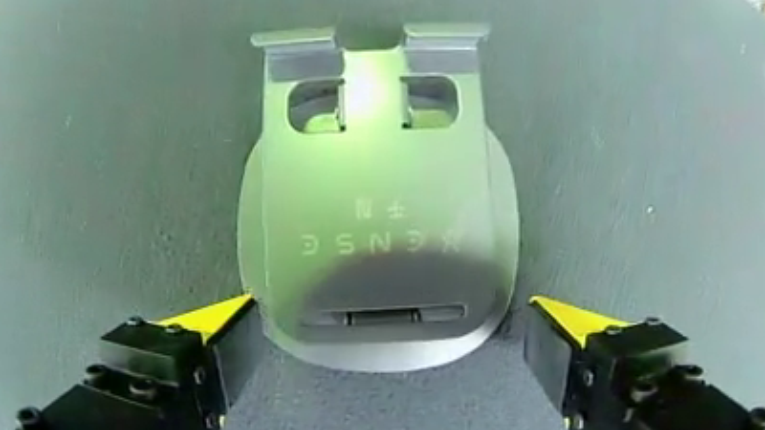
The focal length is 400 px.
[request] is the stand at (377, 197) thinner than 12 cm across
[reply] yes
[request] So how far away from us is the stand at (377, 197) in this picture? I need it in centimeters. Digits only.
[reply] 9.9
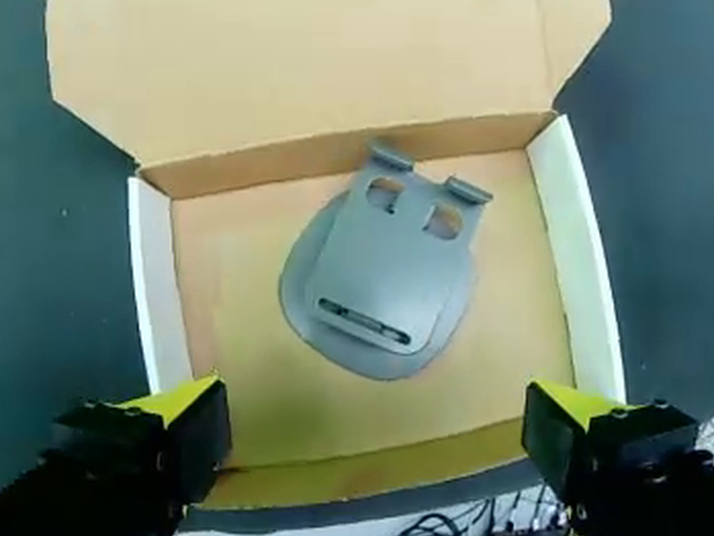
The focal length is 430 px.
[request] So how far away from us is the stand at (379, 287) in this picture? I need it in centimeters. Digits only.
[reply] 17.7
